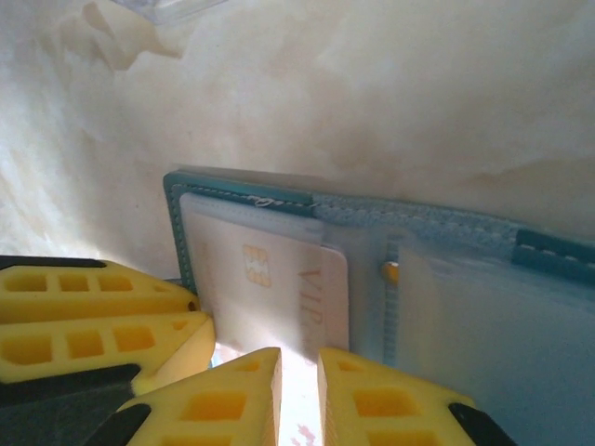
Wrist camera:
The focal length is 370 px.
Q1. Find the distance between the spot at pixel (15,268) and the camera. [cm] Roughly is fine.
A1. The depth is 11 centimeters.

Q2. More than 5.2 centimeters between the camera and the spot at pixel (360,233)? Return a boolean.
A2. True

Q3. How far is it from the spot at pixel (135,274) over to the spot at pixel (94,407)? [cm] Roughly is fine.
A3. Roughly 5 centimeters in a straight line.

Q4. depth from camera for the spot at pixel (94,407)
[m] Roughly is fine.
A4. Roughly 0.08 meters.

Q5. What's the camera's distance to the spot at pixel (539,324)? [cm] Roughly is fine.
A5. The depth is 6 centimeters.

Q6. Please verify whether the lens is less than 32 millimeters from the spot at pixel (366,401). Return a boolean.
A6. False

